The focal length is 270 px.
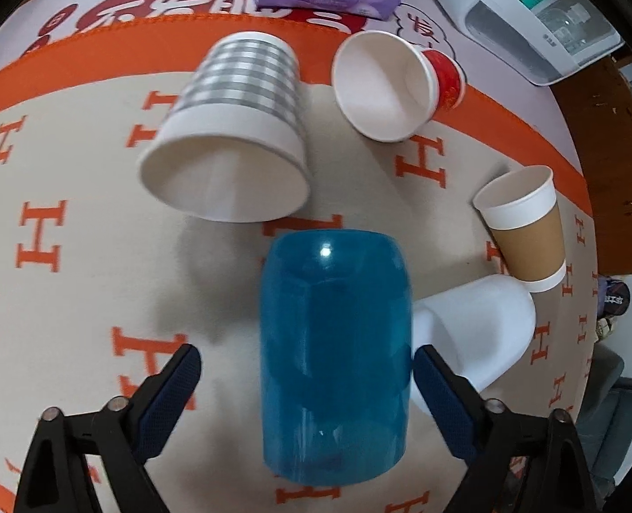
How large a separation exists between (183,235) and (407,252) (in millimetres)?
135

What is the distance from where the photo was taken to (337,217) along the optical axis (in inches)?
6.24

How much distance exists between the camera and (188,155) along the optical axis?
10.3 cm

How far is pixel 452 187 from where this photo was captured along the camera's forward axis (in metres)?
0.188

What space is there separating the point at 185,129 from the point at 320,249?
0.062 meters

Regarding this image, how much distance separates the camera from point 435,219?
17.9 centimetres

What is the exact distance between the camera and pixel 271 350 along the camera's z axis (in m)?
0.097

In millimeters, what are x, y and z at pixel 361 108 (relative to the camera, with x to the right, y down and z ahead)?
(31, -97, 159)

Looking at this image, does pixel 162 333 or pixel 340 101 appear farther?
pixel 340 101

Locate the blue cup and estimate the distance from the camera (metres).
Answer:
(334, 354), 0.088 metres

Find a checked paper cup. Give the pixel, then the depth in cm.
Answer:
[234,128], 7.6 cm

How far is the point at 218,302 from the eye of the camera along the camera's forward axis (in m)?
0.135

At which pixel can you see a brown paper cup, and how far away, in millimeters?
(527, 227), 146 millimeters

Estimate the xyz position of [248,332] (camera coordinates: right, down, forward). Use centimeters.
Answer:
(-3.5, 4.0, 13.8)

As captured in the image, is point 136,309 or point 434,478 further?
point 434,478

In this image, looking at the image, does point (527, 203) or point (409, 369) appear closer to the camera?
point (409, 369)

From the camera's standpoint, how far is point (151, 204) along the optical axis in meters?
0.130

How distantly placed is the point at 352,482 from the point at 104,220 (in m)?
0.180

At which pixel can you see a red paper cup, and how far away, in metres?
(398, 83), 0.130 metres

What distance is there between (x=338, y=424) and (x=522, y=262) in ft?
0.588

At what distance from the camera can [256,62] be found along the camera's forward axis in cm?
9.3
